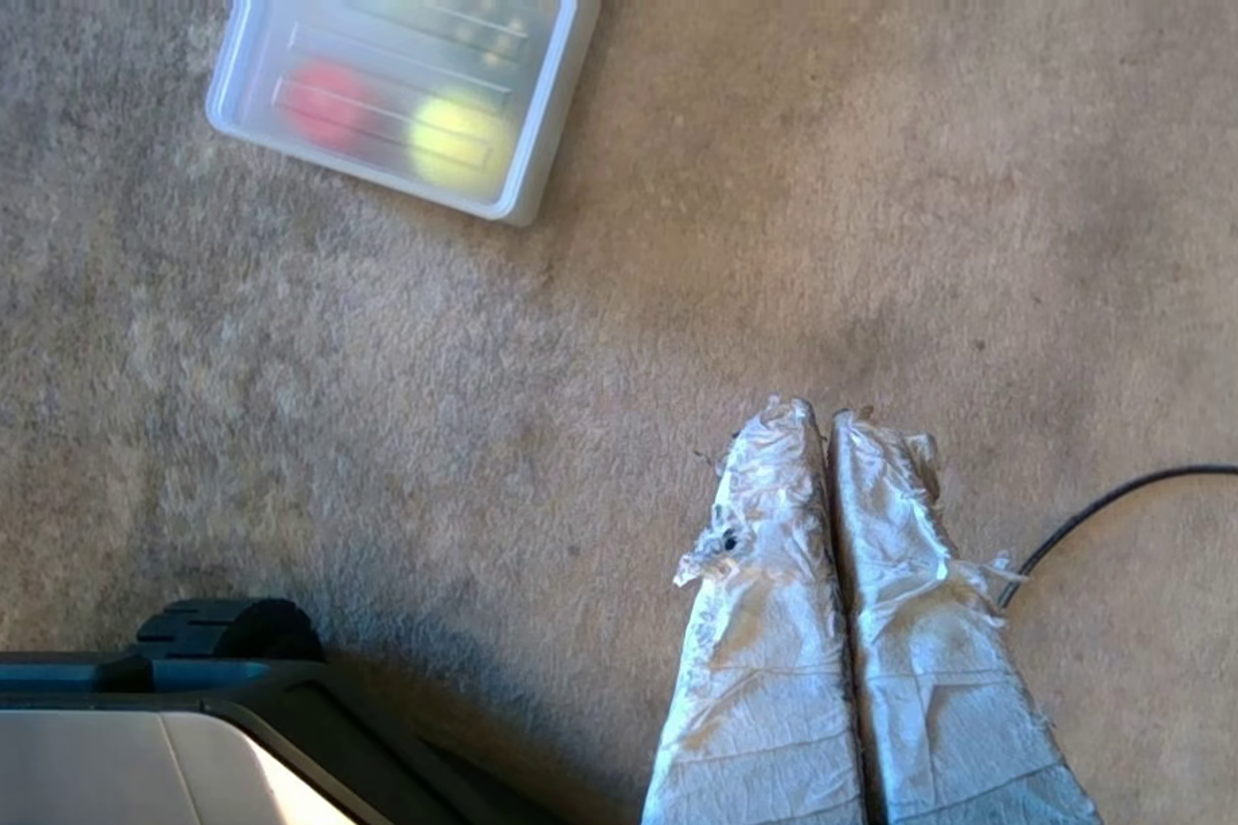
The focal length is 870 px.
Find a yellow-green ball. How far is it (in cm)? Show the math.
Location: (460, 136)
Edge pixels: (408, 133), (510, 155)
Apparent span = √((510 − 408)² + (155 − 133)²) = 104 px
Real span ≈ 6.1 cm
Distance from the camera = focal length × real span ÷ apparent span = 870 × 6.1 ÷ 104 = 51.0 cm
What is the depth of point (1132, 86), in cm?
55.0
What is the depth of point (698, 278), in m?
0.56
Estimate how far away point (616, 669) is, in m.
0.57
